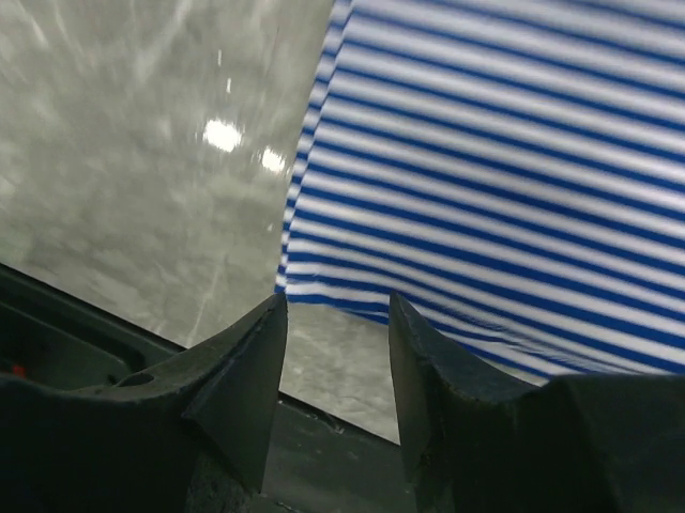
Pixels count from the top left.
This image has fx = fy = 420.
Input: State how much farther from the camera the surface at (267, 494) is than the surface at (600, 275).
A) 6 cm
B) 3 cm
Output: A) 6 cm
Input: Could you estimate how far the surface at (41, 424) is from the camera?
A) 2 cm
B) 4 cm
Output: B) 4 cm
Input: Camera-wise, the surface at (518, 490) or the surface at (329, 167), which is closer?
A) the surface at (329, 167)
B) the surface at (518, 490)
Output: B) the surface at (518, 490)
Input: What distance is the surface at (432, 46) from the camera at?
A) 15 cm
B) 23 cm
C) 10 cm
Output: A) 15 cm
